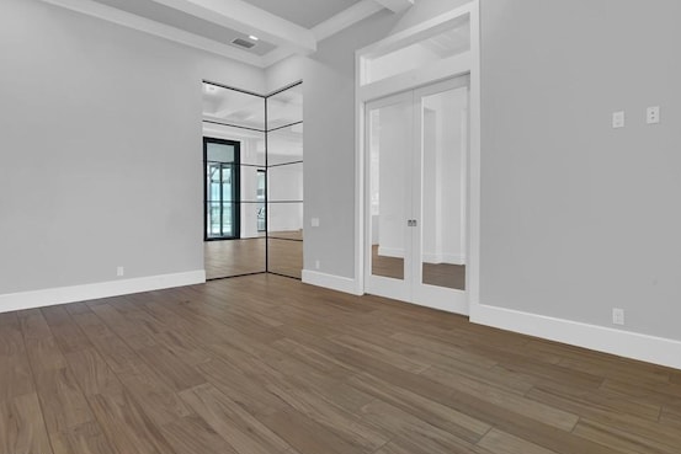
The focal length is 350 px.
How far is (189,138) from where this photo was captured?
5148mm

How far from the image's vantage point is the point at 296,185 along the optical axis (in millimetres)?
11408

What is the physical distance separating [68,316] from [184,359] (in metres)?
1.95

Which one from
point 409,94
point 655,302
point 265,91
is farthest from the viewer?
point 265,91

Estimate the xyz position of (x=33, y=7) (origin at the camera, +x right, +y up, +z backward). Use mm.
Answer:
(-3410, 2449, -3958)

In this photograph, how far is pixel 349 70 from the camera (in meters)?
4.55

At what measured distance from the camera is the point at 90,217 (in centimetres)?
439

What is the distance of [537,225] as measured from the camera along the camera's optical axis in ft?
9.75

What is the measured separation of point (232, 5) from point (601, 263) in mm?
4627

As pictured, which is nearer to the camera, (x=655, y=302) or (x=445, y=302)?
(x=655, y=302)

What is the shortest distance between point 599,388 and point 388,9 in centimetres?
407

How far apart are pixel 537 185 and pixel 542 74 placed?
0.94 metres

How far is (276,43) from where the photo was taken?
4864 mm

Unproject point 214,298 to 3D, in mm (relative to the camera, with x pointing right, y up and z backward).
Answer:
(-1527, -863, -4406)

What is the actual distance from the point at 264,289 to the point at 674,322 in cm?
415

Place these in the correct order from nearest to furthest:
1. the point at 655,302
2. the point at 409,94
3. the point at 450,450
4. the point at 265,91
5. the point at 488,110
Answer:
the point at 450,450
the point at 655,302
the point at 488,110
the point at 409,94
the point at 265,91

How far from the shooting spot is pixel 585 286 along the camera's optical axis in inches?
108

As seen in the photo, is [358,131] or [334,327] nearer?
[334,327]

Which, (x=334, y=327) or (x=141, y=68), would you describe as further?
(x=141, y=68)

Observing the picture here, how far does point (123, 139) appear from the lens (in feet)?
15.1

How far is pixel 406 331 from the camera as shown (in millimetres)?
3179

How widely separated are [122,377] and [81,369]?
1.20 feet

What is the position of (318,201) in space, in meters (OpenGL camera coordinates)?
(-0.31, 0.38, -5.07)
